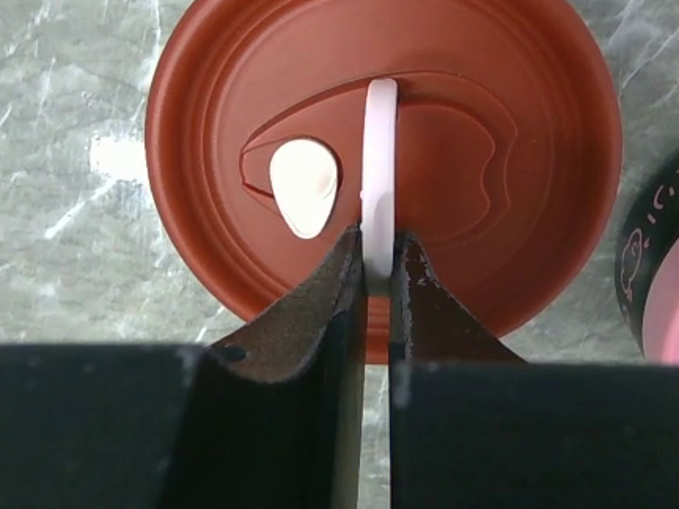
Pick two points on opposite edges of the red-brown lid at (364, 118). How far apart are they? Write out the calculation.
True span ≈ 10.7 cm
Edges: (149, 105), (619, 134)
Span in pixels = √((619 − 149)² + (134 − 105)²) = 471 px
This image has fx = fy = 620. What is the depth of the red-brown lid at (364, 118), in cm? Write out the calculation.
Depth = focal length × true span / span in pixels = 620 × 10.7 / 471 = 14.1 cm
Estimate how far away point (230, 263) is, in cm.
15.8
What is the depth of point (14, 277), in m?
0.271
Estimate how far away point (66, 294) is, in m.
0.273
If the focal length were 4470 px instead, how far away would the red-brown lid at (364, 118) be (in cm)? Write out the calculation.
Depth = focal length × true span / span in pixels = 4470 × 10.7 / 471 = 101.5 cm
